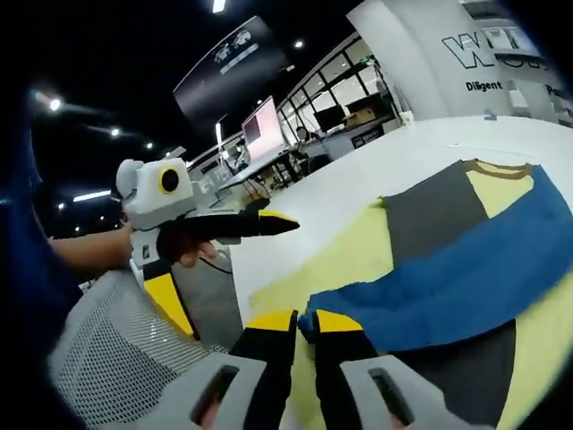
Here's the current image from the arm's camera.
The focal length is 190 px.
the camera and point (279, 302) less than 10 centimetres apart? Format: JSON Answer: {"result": false}
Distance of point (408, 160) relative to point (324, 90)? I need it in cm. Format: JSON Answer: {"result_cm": 470.0}
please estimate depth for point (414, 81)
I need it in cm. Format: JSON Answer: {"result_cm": 153.8}
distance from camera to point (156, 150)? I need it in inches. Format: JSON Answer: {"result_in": 138.8}
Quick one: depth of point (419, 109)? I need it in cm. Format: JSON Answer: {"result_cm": 177.3}
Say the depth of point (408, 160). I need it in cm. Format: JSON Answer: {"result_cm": 38.2}
